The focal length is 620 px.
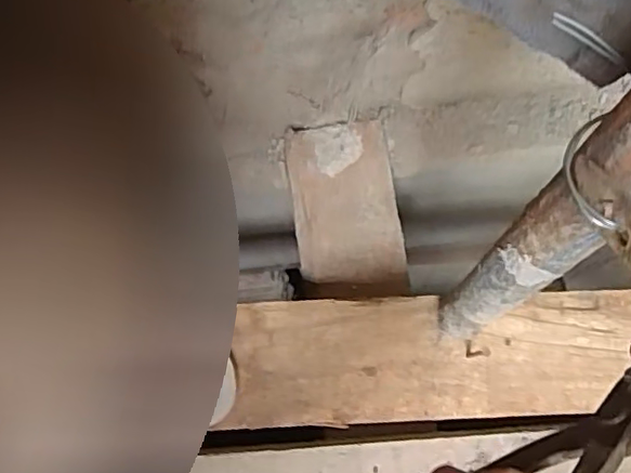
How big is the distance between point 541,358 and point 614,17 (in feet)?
1.374

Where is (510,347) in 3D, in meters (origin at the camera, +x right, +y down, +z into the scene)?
(0.187, 0.107, 0.588)

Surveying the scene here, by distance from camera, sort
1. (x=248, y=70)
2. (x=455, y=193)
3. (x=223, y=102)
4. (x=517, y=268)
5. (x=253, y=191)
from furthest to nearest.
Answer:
(x=455, y=193), (x=253, y=191), (x=223, y=102), (x=248, y=70), (x=517, y=268)

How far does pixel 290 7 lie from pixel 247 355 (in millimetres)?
311

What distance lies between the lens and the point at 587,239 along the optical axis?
0.294 m

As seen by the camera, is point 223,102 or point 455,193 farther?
point 455,193

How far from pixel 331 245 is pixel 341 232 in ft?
0.057

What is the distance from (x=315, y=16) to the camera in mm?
509

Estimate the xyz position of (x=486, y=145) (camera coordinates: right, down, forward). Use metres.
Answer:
(0.194, -0.103, 0.692)

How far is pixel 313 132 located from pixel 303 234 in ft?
0.379

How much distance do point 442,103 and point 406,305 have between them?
236mm

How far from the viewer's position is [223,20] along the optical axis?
506 mm

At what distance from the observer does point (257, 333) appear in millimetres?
589

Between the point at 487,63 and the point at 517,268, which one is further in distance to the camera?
the point at 487,63

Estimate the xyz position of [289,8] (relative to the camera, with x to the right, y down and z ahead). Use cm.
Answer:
(-2.1, -18.4, 49.4)

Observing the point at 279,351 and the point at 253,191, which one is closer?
the point at 279,351

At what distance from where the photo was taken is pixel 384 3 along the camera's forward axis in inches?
19.65

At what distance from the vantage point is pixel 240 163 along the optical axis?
71.5 cm

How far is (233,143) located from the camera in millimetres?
706

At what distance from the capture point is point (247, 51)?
556 mm

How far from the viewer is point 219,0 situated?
0.483 meters

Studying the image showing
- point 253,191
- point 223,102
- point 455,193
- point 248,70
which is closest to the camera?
point 248,70

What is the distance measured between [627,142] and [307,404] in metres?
0.419
